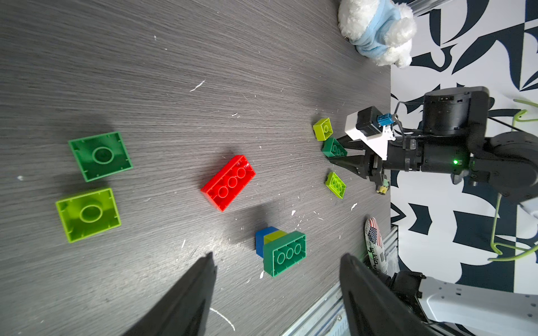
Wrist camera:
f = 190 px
Which would a tape measure from the camera show a bigger reading for, the dark green oblong brick at column 334, row 147 or the dark green square at column 100, row 155?
the dark green oblong brick
To put the dark green square at column 100, row 155 at the image centre by sliding the object itself, should it move left or right?
right
Is the dark green oblong brick at column 334, row 147 the wrong answer to 'which is more to the left in this image, the dark green oblong brick at column 334, row 147 or the dark green square at column 100, row 155?'
yes
To make the dark green square at column 100, row 155 as far from the camera as the dark green oblong brick at column 334, row 147, which way would the dark green square at column 100, row 155 need to move, away from the camera or toward the camera?
away from the camera
